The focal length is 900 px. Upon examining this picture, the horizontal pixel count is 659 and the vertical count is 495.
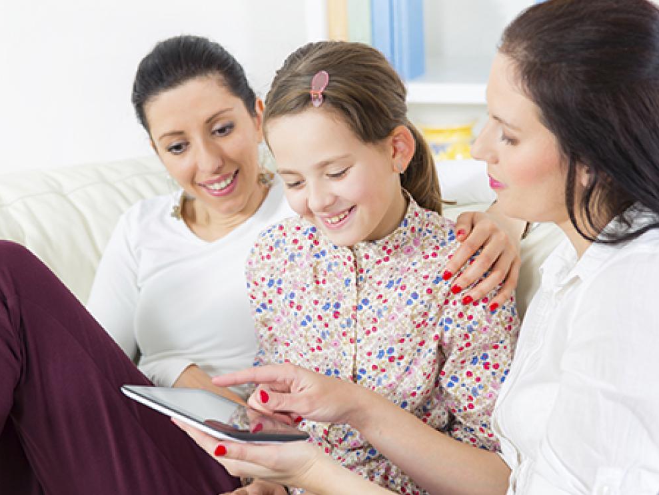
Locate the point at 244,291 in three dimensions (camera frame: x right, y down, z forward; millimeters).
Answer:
(-154, 79, 1629)

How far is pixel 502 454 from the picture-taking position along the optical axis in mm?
1246

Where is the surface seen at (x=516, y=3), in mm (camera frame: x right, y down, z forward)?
(524, -681, 2508)

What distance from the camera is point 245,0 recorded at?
276 centimetres

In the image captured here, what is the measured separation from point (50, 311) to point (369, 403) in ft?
1.57

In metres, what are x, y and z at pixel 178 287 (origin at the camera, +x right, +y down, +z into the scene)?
(-0.28, 0.07, 1.67)

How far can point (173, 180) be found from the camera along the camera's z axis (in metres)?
2.10

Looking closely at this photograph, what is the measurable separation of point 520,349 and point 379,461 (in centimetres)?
33

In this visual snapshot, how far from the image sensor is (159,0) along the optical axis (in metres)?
2.71

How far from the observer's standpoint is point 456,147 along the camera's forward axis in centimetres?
260

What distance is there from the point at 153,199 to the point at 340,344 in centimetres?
66

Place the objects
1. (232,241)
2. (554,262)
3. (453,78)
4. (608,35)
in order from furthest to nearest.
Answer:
(453,78), (232,241), (554,262), (608,35)

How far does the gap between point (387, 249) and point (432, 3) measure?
1.47 meters

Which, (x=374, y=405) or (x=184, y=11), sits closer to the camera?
(x=374, y=405)

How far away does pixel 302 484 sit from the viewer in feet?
3.69

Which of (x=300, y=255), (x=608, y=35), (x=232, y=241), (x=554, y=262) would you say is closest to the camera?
(x=608, y=35)

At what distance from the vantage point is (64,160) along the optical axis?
2.81 meters

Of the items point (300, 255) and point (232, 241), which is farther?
point (232, 241)

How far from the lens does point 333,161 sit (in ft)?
3.97

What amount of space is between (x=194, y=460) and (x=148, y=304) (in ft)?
1.36

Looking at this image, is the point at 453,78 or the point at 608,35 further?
the point at 453,78

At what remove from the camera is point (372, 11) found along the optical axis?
98.7 inches

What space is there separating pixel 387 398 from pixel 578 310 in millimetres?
445
